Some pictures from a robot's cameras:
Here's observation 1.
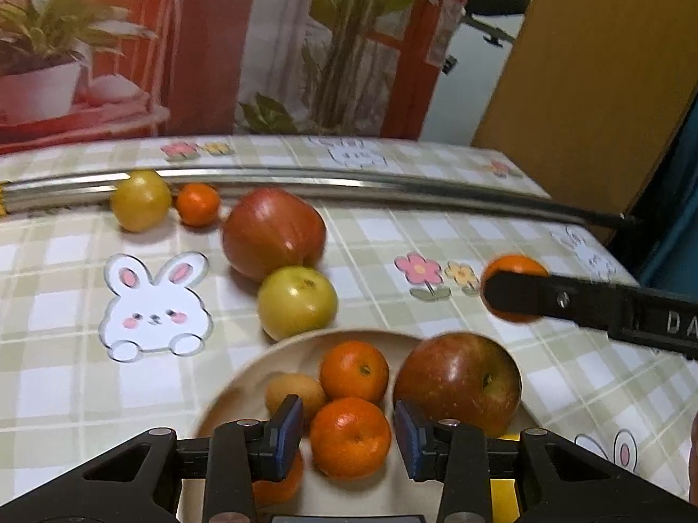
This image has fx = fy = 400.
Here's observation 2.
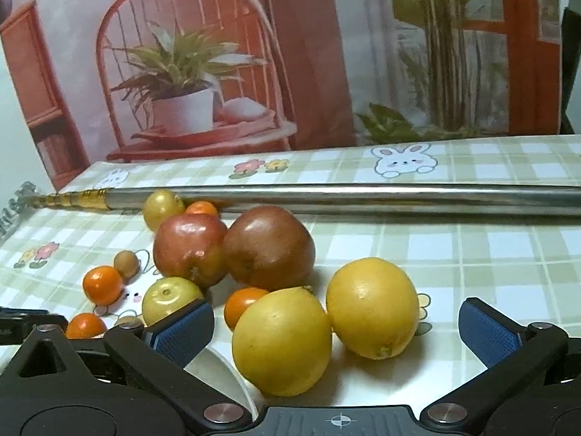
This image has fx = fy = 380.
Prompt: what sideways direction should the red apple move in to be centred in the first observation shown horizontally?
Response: left

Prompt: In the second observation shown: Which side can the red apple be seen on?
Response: left

